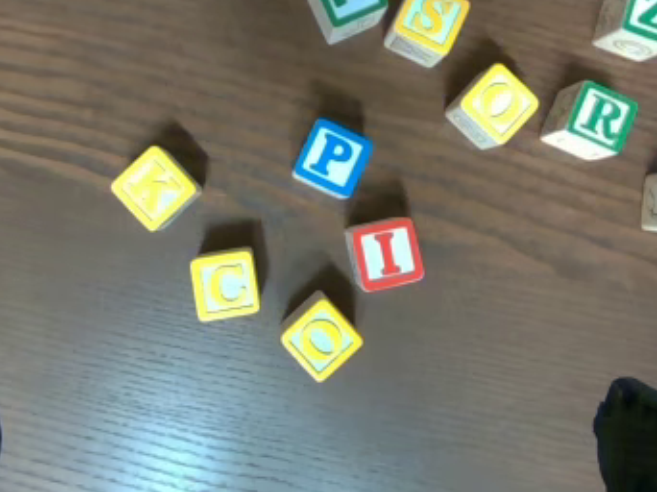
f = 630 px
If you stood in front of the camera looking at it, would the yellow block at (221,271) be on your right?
Yes
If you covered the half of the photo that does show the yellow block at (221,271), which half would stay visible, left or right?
Right
